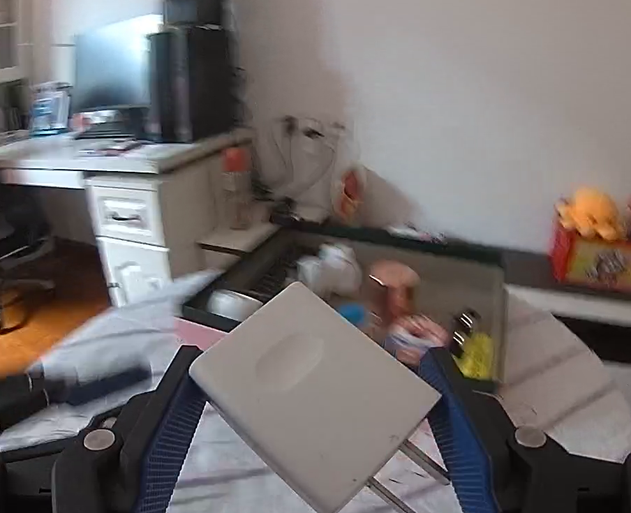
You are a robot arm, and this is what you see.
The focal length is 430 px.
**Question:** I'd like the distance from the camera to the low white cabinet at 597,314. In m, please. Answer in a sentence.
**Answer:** From the viewpoint of this photo, the low white cabinet at 597,314 is 0.987 meters away.

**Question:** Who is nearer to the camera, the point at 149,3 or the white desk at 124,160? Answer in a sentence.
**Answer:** Of the point at 149,3 and the white desk at 124,160, the one in front from the camera's view is the white desk at 124,160.

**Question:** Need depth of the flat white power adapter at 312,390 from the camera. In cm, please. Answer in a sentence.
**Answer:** The z-distance from the camera to the flat white power adapter at 312,390 is 9.6 centimeters.

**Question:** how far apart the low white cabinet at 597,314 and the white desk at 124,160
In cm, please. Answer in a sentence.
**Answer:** The white desk at 124,160 lies at a distance from the low white cabinet at 597,314 of about 139.4 centimeters.

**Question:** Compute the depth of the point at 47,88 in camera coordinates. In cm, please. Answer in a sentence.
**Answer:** From the viewpoint of this photo, the point at 47,88 is 182.5 centimeters away.

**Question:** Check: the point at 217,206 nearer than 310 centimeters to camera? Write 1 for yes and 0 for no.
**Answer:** 1

